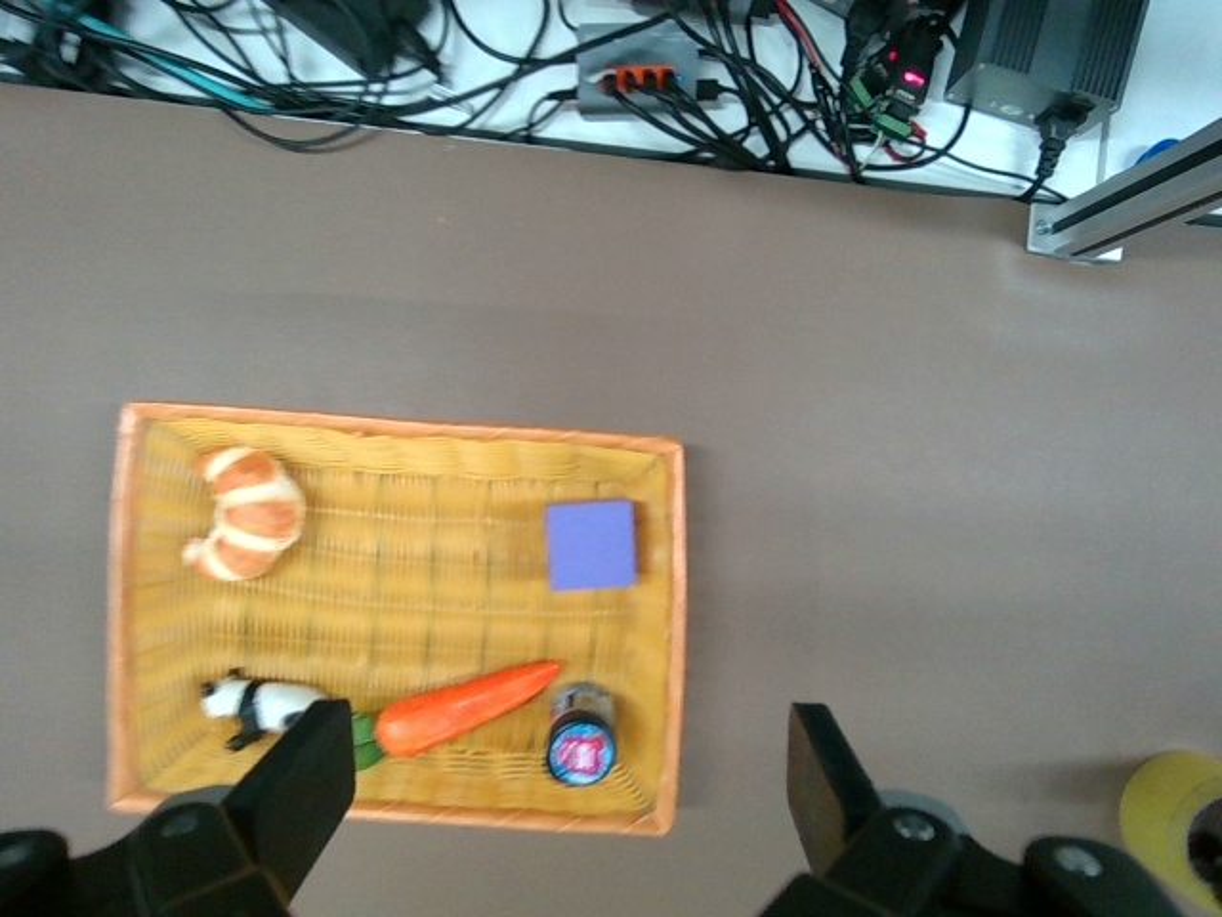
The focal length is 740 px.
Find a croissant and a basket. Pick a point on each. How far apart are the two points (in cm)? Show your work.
Croissant: pixel (260, 505), depth ≈ 52.8 cm
Basket: pixel (409, 591), depth ≈ 57.9 cm
Gap in the image plane ≈ 11.6 cm
Depth gap = 57.9 − 52.8 = 5.1 cm
Distance = √(gap in the image plane² + depth gap²) = √(11.6² + 5.1²) = 12.7 cm
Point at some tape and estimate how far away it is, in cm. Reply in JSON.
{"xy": [1173, 793], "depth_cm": 57.8}
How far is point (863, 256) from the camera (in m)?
0.61
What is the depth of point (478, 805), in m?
0.53
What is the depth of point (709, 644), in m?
0.59
